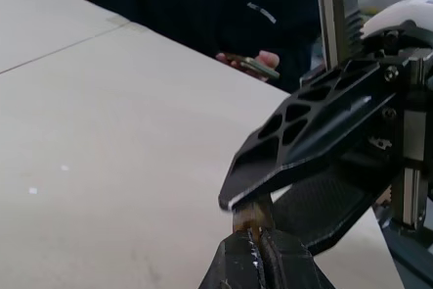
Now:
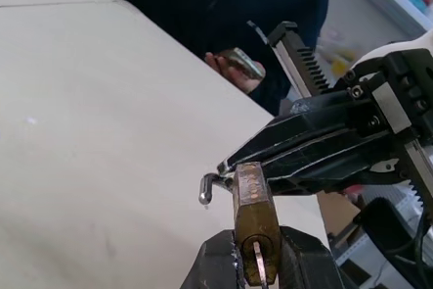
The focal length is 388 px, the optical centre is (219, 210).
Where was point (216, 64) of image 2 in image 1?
[230, 64]
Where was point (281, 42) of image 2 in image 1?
moved
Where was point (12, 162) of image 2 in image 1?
[52, 213]
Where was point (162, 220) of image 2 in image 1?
[200, 236]
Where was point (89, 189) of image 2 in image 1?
[125, 222]
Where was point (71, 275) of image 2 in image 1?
out of view
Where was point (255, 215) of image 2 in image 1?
moved
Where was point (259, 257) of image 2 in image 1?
on the gripper
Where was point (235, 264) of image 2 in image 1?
on the gripper
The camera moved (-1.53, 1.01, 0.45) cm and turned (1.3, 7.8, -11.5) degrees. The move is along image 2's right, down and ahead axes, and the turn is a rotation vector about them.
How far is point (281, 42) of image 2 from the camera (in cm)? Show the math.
Match in image 1: it moved, so can't triangulate
Depth ≈ 18.4 cm
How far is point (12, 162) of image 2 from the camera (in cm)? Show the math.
Match in image 1: (52, 213)
Lens distortion: small
Without the rotation = (52, 213) rotated by (-1.3, -7.8, 11.5) degrees = (-12, 181)
Parallax in x = -12 − 12 = -24 px
Pixels from centre = -12 − 219 = -231 px
Depth = (focal length × move right − pixels from centre × move ahead) / parallax = (388 × (-1.53) − (-231) × 0.45) / (-24) = (-593.64 − (-103.95)) / (-24) = -489.69 / (-24) = 20.4 cm
